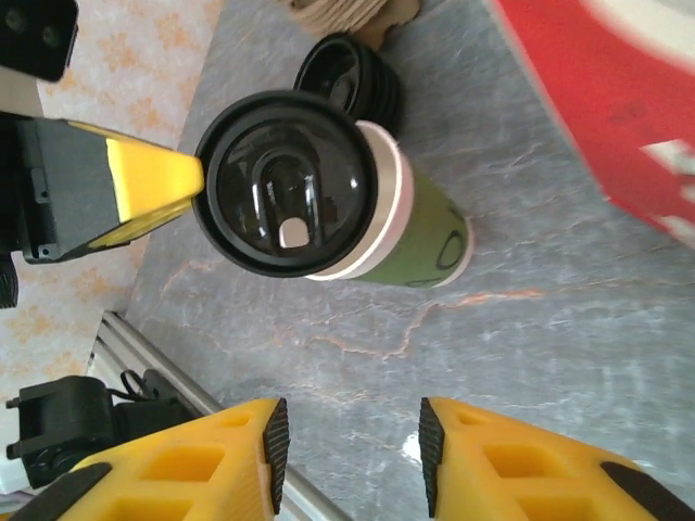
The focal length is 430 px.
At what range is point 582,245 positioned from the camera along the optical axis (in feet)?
0.798

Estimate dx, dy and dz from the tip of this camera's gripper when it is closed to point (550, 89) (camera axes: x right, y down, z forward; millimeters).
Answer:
(61, -87, 37)

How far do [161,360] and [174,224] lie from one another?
18.8 cm

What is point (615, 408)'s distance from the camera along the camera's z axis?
21.7 centimetres

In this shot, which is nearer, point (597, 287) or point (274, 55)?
point (597, 287)

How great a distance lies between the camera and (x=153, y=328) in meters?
0.572

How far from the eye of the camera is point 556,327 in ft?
0.799

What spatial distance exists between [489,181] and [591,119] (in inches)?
6.41

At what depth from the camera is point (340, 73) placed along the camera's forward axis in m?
0.350

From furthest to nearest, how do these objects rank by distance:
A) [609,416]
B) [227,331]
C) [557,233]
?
[227,331]
[557,233]
[609,416]

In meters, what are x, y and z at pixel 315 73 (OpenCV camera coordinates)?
(-0.031, -0.155, 0.356)

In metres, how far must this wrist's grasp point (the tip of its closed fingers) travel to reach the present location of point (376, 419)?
0.233

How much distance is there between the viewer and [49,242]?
0.192m

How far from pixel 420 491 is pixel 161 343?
401 millimetres

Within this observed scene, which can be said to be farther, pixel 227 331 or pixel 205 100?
pixel 205 100

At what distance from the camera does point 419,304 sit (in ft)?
1.006

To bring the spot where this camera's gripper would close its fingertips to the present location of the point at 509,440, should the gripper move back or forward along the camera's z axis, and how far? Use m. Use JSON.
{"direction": "back", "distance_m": 0.023}

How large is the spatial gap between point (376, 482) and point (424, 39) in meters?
0.352

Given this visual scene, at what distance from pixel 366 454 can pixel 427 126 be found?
0.254 m

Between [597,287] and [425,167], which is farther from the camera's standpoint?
[425,167]

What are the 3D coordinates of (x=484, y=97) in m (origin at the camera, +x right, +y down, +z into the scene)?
(0.097, -0.116, 0.307)

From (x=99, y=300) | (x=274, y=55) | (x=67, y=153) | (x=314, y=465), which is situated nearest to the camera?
(x=67, y=153)

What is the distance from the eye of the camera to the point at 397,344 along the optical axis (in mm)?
311

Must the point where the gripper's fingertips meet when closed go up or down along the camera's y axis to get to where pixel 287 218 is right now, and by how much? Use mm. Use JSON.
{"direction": "up", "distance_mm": 53}

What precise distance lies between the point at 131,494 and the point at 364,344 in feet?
0.918

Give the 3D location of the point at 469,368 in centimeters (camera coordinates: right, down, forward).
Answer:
(7.6, 7.2, 27.2)

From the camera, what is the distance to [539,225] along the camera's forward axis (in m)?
0.262
